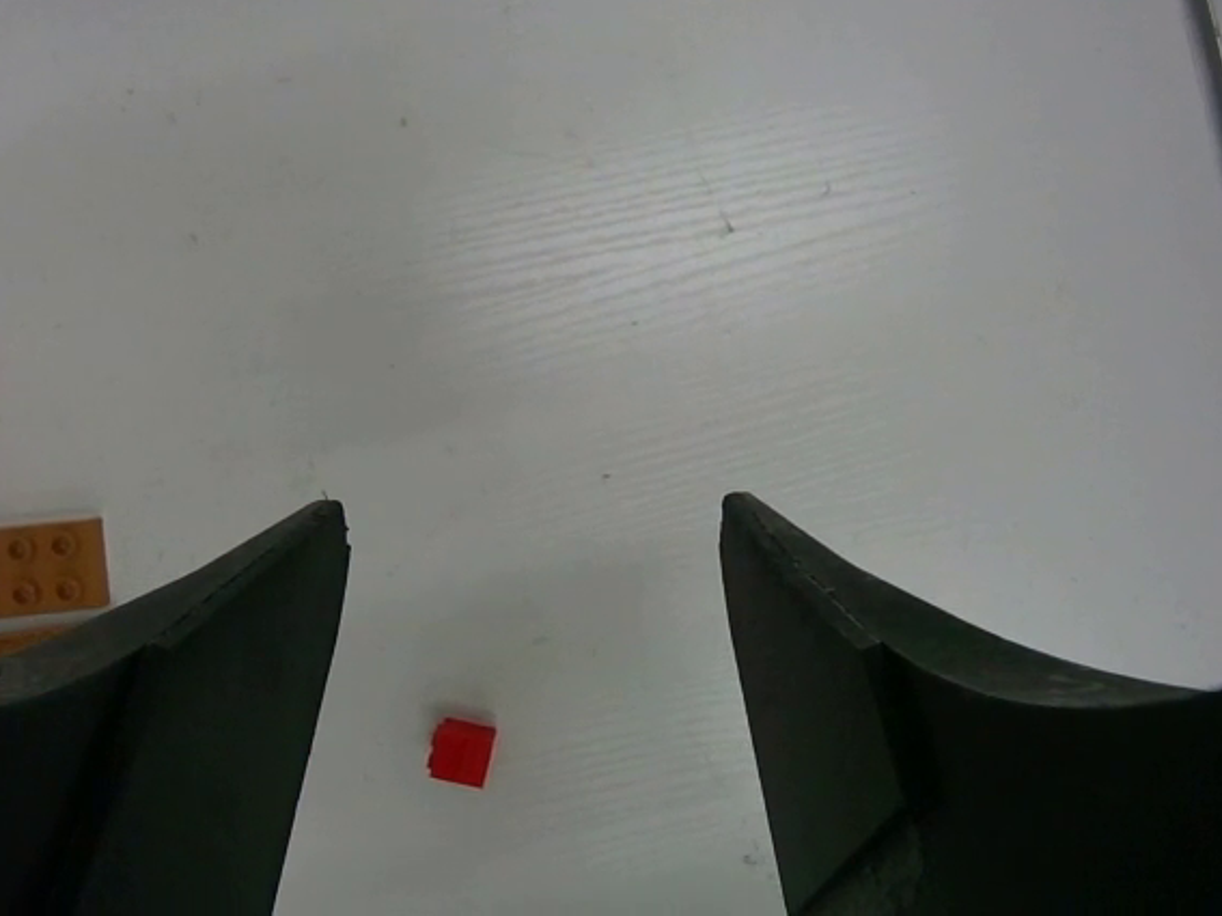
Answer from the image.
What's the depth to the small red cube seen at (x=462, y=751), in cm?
about 29.5 cm
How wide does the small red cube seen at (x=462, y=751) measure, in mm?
about 20 mm
